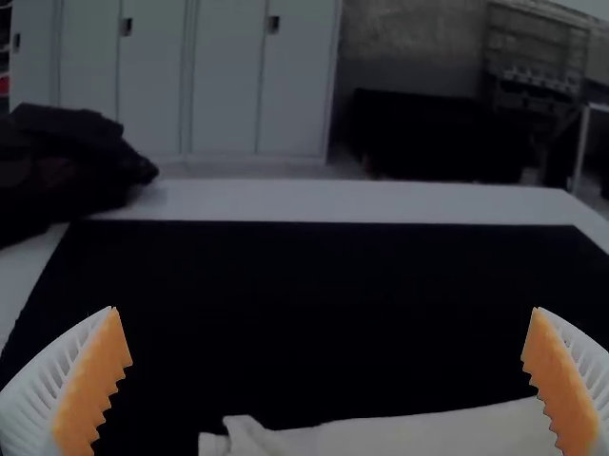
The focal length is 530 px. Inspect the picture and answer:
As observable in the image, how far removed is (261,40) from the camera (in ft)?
10.410

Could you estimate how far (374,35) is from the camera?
3.722 m

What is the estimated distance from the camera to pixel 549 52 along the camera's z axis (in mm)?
3907

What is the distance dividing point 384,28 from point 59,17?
245.5 centimetres

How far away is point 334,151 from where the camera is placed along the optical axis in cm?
392.8

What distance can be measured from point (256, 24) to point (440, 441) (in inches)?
124.48

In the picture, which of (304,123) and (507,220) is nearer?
(507,220)

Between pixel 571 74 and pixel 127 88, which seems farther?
pixel 571 74

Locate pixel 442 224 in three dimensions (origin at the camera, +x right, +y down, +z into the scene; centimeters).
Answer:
(20.2, -2.3, 94.0)

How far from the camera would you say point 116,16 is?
293.1 centimetres

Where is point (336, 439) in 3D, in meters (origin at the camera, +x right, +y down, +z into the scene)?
(0.004, 0.182, 0.441)

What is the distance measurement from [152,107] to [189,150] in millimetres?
404

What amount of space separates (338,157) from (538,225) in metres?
2.900

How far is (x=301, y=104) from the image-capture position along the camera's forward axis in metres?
3.386

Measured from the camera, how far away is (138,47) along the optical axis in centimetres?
305.4

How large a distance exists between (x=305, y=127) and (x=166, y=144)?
962 millimetres

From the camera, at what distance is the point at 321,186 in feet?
3.545

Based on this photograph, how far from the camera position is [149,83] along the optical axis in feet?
10.416

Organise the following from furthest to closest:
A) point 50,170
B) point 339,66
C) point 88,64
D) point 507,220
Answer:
point 339,66
point 88,64
point 507,220
point 50,170

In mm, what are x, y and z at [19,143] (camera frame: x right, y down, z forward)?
(-544, -163, 742)

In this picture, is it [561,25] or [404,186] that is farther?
[561,25]

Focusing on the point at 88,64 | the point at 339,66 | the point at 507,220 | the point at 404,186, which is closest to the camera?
the point at 507,220

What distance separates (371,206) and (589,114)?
2748 mm
